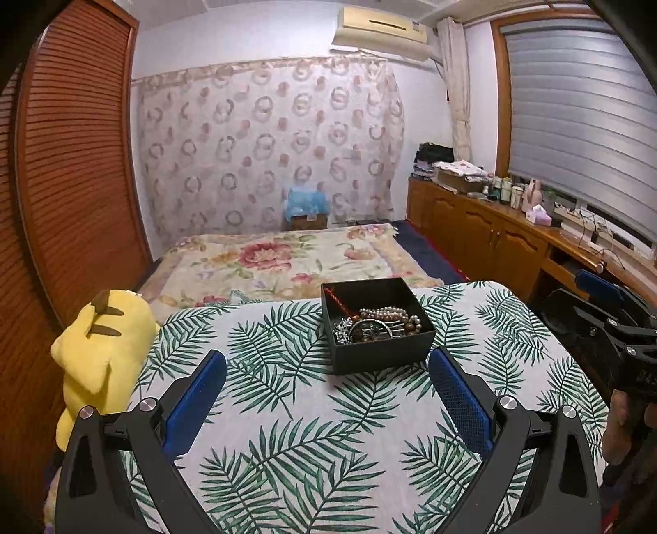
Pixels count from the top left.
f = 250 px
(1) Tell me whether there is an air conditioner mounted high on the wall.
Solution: Yes, an air conditioner is mounted near the ceiling.
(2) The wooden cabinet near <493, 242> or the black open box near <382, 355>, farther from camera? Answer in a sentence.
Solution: When the wooden cabinet near <493, 242> and the black open box near <382, 355> are compared by camera distance, the farther is the wooden cabinet.
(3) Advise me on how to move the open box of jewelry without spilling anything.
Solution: Grip it firmly by its sides and keep it level as you lift, since it has no lid on.
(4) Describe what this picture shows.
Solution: A gripper with blue pads reaches toward a black box of beads and bracelets on a leaf-patterned cloth, in a bedroom with a yellow plush toy, wooden cabinets and a wall-mounted air conditioner.
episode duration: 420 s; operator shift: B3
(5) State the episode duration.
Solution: The episode duration is 420 s.
